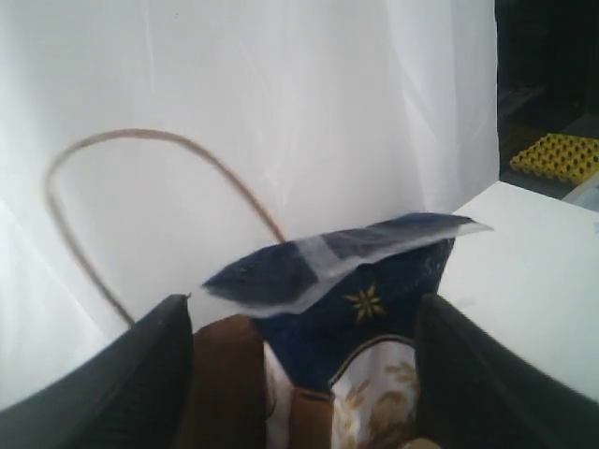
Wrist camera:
How far does the spot at x=272, y=80 lie from the point of view of this shot? Tell me briefly.
Roughly 503 millimeters from the viewpoint.
the depth at the spot at x=346, y=181? Tell me briefly.
Looks like 631 millimeters.
What depth does the camera see the spot at x=430, y=298 at? Tell me briefly.
Maybe 112 millimeters.
How much greater is the camera distance to the spot at x=148, y=191 than to the spot at x=72, y=377? Tell me briefly.
The spot at x=148, y=191 is 386 millimeters farther back.
The spot at x=474, y=107 to the spot at x=72, y=377, how far? Tell me briefly.
My estimate is 754 millimeters.
Please tell me the depth of the spot at x=65, y=184 as seen from the camera. Tell me briefly.
Its depth is about 419 millimeters.
How far does the spot at x=272, y=80 sit from the spot at x=430, y=298? Tell me briefly.
approx 425 millimeters
The spot at x=148, y=191 and the spot at x=65, y=184: distance? Tell me briefly.
approx 75 millimeters
